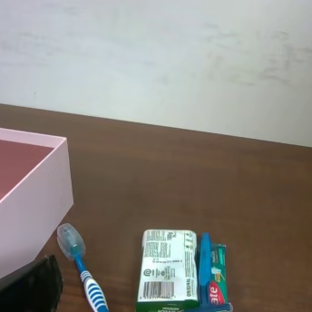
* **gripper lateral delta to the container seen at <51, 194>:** 6 inches left
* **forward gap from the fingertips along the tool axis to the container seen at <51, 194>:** 7 inches
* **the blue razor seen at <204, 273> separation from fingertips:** 7 inches
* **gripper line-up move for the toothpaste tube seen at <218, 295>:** 1 inch right, 5 inches down
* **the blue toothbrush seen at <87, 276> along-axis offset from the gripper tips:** 5 inches
